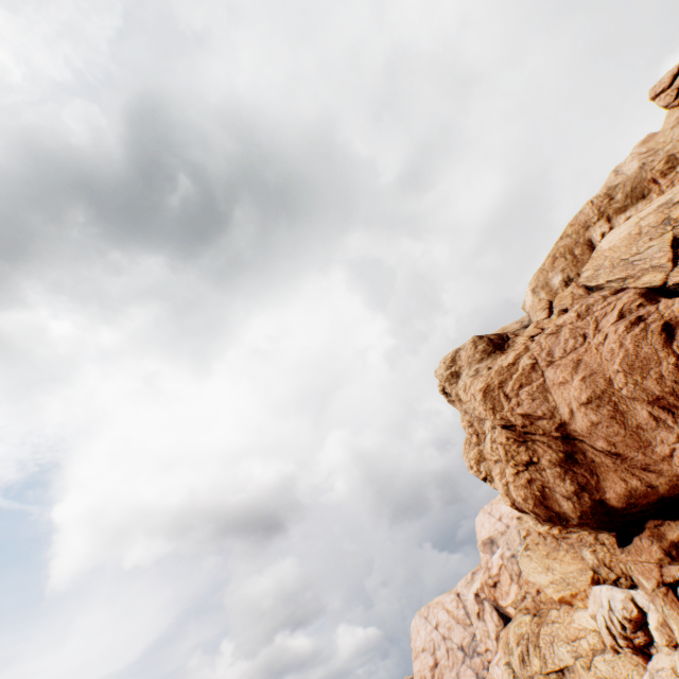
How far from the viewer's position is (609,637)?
50469mm

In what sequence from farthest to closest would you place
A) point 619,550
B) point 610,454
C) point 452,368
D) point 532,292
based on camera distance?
point 452,368, point 532,292, point 619,550, point 610,454

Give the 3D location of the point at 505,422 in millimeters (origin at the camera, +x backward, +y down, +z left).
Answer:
(-24906, 6110, -12181)

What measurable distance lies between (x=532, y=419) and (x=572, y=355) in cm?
500

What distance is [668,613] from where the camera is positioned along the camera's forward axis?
41344mm

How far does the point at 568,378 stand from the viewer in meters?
21.6

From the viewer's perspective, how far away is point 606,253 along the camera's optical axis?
26.5m

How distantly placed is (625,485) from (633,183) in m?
25.3

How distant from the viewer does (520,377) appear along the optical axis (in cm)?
2484

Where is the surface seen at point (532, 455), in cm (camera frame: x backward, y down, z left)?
(-2395, 820, -1359)

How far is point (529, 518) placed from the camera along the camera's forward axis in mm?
66500

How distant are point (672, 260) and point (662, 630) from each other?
50636mm

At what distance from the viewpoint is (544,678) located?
194 ft

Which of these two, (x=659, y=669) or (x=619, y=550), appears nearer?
(x=619, y=550)

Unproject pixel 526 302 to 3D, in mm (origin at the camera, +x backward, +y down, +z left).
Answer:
(-36125, -3895, -19925)

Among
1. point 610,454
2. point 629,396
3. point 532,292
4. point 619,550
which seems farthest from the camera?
point 532,292

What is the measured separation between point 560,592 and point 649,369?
6817cm

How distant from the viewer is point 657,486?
18984 millimetres

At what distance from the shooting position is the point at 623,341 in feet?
63.5

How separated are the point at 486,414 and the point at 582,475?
678 cm

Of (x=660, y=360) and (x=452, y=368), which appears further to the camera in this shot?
(x=452, y=368)

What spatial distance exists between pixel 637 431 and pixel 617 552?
34.6 ft

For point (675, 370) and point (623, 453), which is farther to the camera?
point (623, 453)
